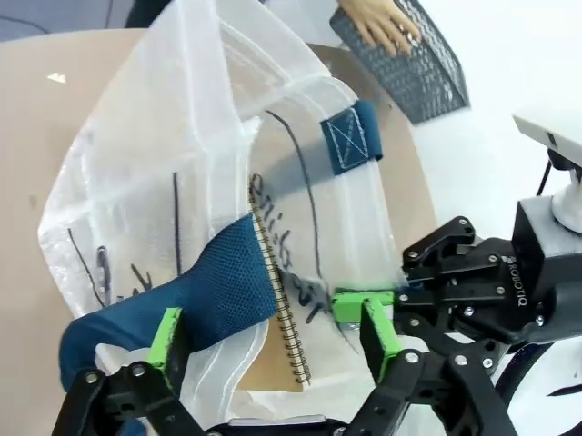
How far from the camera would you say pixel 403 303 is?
17.4cm

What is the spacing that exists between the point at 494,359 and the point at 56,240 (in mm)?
351

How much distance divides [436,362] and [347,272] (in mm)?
109

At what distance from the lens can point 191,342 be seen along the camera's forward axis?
129mm

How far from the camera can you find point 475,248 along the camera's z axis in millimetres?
184

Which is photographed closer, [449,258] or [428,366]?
[428,366]

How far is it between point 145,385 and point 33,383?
9.89 inches

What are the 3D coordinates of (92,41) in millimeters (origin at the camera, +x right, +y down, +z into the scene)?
(-230, -221, 305)

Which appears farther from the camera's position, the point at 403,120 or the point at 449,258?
the point at 403,120

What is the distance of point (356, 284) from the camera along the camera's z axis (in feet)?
0.657

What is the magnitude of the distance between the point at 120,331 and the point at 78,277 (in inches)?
7.05

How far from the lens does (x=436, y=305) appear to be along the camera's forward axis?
163mm

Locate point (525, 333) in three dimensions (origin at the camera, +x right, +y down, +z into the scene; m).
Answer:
(0.123, 0.056, 0.130)

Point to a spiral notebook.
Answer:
(283, 318)

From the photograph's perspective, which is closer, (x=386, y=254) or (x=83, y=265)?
(x=386, y=254)

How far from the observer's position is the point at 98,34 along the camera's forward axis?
31.1 centimetres

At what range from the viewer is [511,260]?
16.4 centimetres

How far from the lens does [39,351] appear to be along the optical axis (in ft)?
0.753
